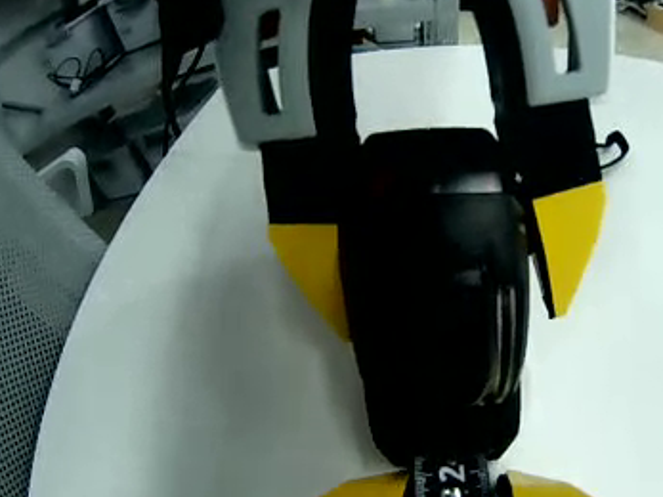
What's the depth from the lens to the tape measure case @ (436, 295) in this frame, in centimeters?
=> 8 centimeters
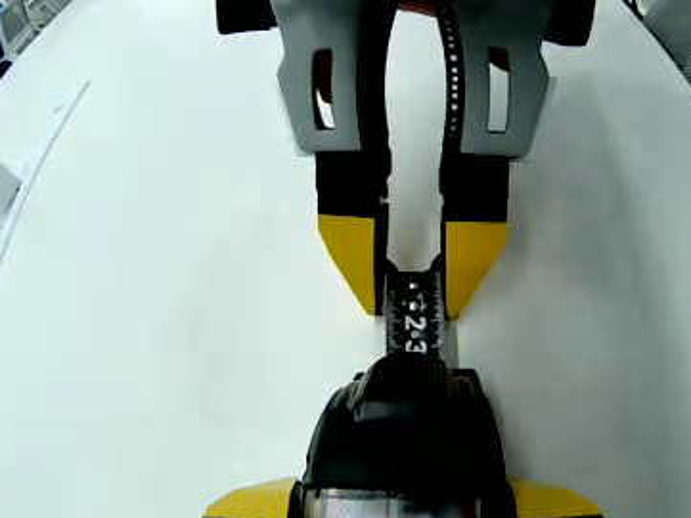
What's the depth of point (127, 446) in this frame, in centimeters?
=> 17 centimeters
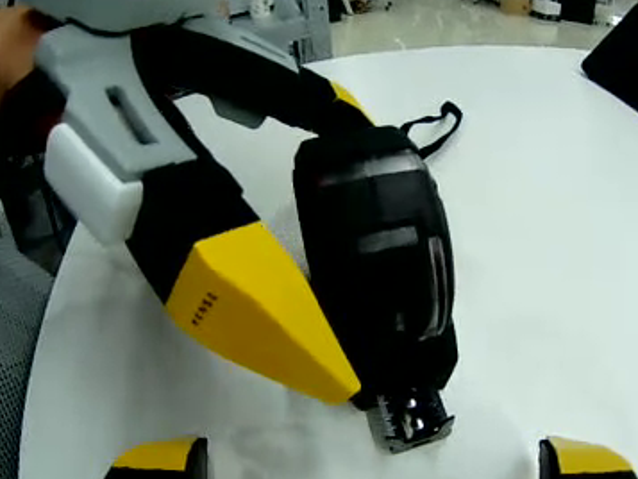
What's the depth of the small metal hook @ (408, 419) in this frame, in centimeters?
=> 12 centimeters
